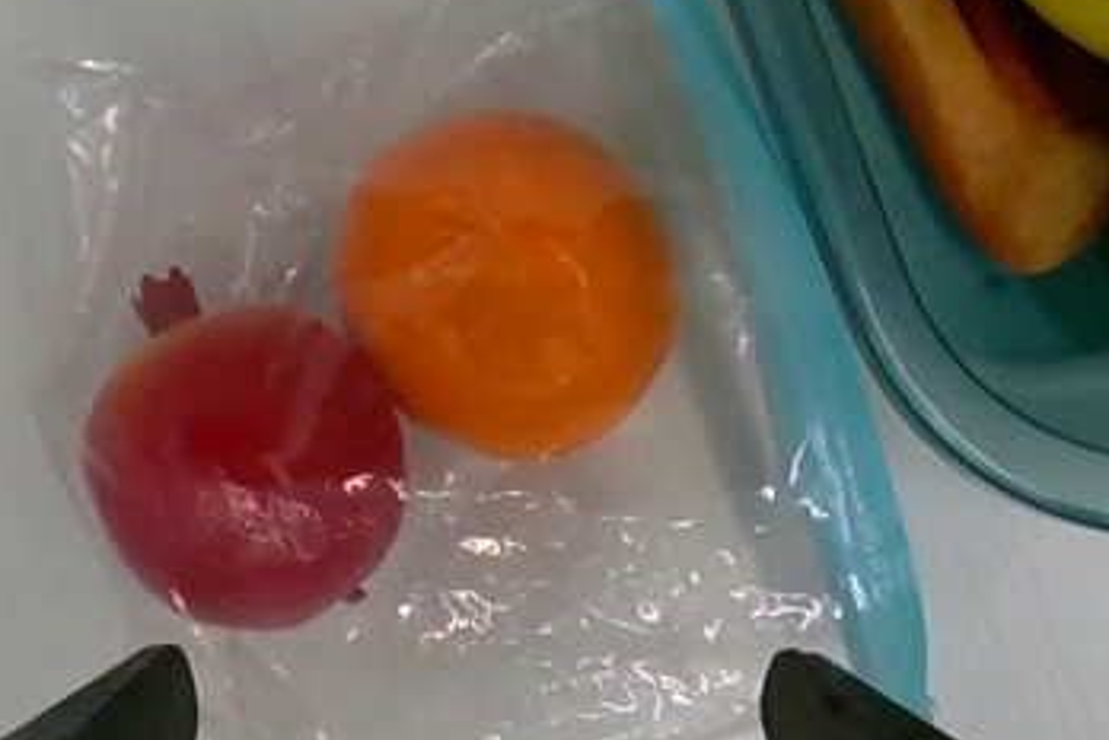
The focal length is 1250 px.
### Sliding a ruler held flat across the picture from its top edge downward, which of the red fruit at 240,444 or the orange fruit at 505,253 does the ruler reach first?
the orange fruit

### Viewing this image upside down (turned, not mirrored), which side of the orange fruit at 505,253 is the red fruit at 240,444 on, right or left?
right

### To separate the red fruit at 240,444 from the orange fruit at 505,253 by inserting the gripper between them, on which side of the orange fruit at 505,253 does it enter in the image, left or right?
left

